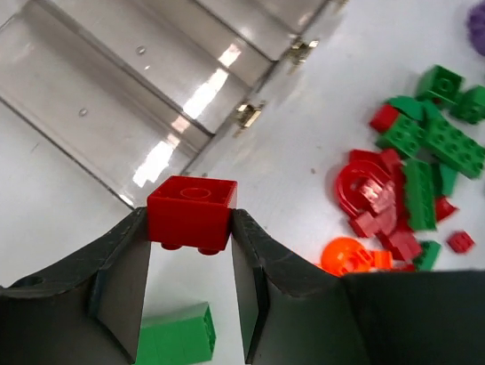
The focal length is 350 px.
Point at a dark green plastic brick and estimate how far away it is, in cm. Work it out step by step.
Position in the image: (405, 136)
Endpoints: (389, 129), (419, 146)
Size in pixels = √((419 - 389)² + (146 - 129)²) = 34 px
Real size ≈ 3.1 cm
Distance from the camera = focal length × real size / size in pixels = 350 × 3.1 / 34 = 31.9 cm
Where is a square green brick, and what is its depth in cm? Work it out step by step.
Position in the image: (441, 84)
Endpoints: (421, 79), (458, 94)
Size in pixels = √((458 - 421)² + (94 - 79)²) = 40 px
Real size ≈ 3.7 cm
Distance from the camera = focal length × real size / size in pixels = 350 × 3.7 / 40 = 32.4 cm
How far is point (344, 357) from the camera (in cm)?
2.9
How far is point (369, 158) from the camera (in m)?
0.324
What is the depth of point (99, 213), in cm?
30.1
